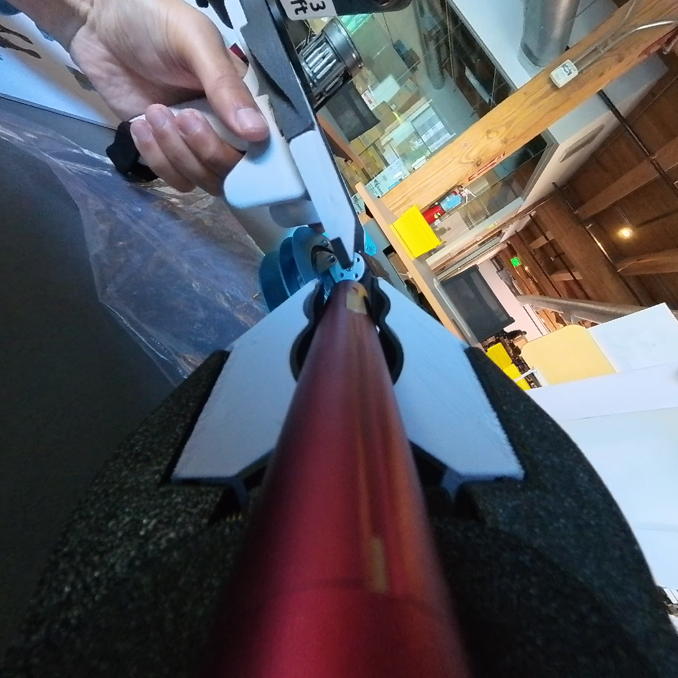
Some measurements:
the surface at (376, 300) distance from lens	4.8 inches.
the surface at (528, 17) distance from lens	103.3 inches.
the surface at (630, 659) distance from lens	1.6 inches.
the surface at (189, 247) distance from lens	9.2 inches.
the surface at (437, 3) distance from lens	141.6 inches.
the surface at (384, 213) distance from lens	55.9 inches.
